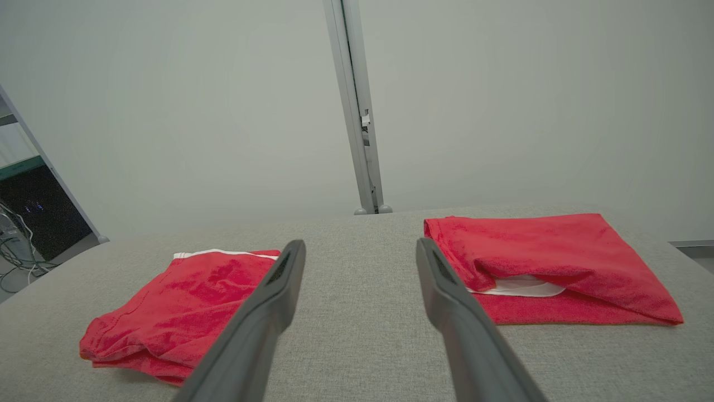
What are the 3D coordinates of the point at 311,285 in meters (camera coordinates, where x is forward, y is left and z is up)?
(0.360, 0.059, -0.082)

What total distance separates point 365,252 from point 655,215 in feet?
2.728

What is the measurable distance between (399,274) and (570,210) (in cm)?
27.9

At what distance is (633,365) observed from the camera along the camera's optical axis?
0.190 metres

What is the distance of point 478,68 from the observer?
2.050 feet

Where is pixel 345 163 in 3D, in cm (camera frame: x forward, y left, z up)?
(76.1, 3.1, 16.4)

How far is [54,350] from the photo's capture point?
0.311 metres

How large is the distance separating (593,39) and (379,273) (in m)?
0.698

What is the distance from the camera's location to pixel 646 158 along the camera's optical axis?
0.637m

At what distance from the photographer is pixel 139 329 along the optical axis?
0.242 metres

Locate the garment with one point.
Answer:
[178,302]

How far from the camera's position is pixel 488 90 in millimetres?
640

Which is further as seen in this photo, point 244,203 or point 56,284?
point 244,203

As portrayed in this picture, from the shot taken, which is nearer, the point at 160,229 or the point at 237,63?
the point at 237,63

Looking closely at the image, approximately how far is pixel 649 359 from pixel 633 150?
0.690 metres

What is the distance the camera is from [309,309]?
0.322 meters

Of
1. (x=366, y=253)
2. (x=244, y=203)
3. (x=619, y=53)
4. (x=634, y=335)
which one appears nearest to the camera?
(x=634, y=335)

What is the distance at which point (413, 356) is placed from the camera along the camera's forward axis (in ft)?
0.778
